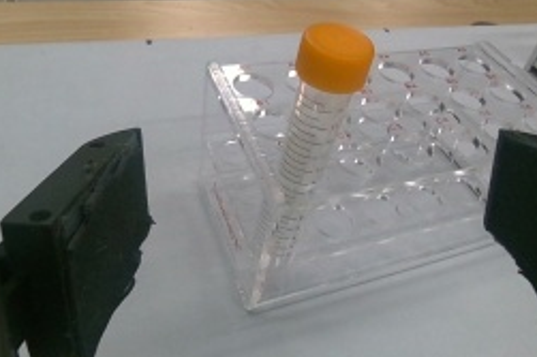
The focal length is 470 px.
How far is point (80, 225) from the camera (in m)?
0.068
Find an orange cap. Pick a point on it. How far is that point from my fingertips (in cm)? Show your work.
Where the fingertips would meet: at (310, 158), depth ≈ 11.2 cm
Orange cap: at (334, 58), depth ≈ 12.3 cm
Forward = object depth - fingertip depth = 12.3 - 11.2 = 1.1 cm
Right of the fingertips ≈ 0.7 cm
Down from the fingertips ≈ -2.6 cm
Total distance = sqrt(forward^2 + right^2 + down^2) = sqrt(1.1^2 + 0.7^2 + (-2.6)^2) = 2.9 cm
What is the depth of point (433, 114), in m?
0.200
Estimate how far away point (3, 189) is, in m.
0.223
